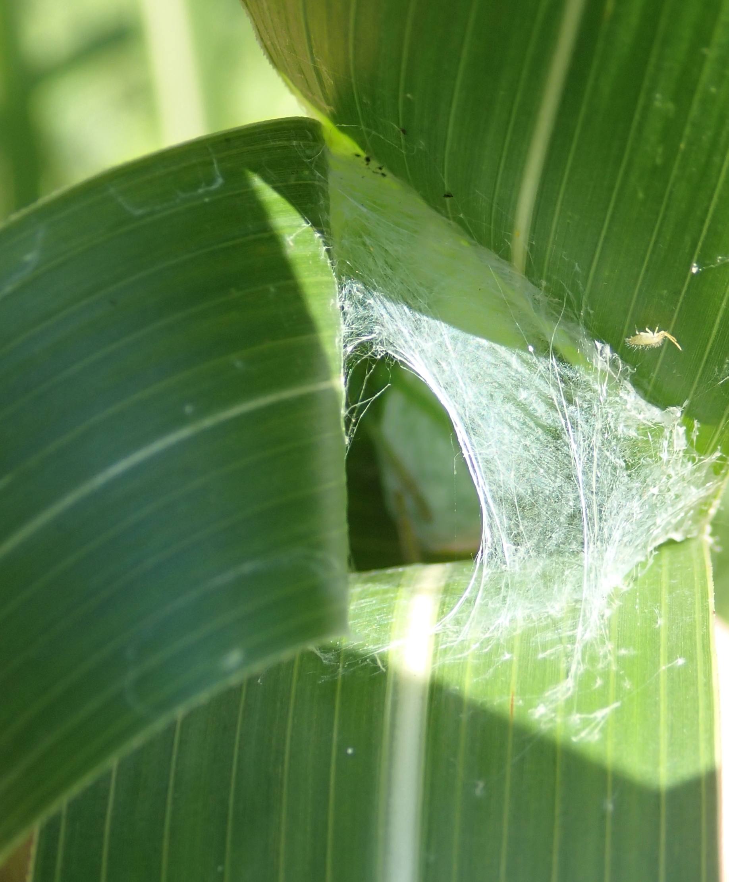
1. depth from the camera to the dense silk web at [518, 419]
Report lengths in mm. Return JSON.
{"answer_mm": 57}
